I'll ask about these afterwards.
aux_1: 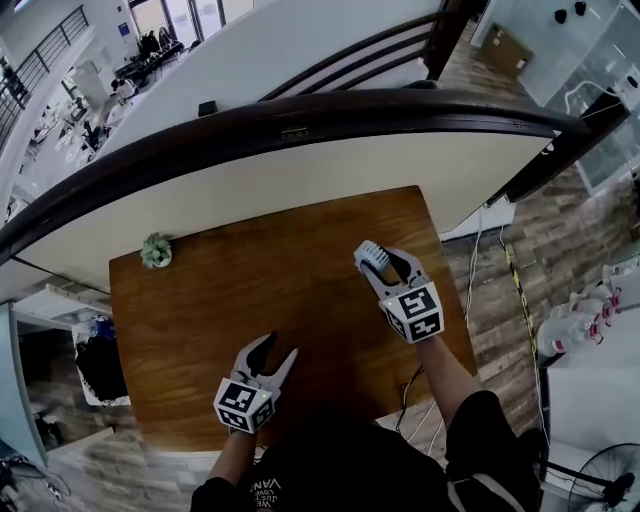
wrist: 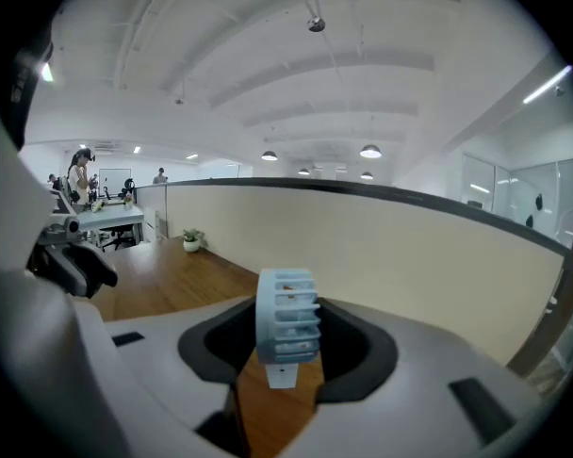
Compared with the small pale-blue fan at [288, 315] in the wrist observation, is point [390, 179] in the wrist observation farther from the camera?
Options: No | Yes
Yes
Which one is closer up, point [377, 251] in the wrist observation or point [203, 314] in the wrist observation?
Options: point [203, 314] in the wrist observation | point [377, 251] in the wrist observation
point [203, 314] in the wrist observation
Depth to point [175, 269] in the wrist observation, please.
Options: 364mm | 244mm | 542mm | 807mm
364mm
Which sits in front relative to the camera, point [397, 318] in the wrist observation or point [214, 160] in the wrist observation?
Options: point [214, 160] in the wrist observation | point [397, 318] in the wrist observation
point [397, 318] in the wrist observation
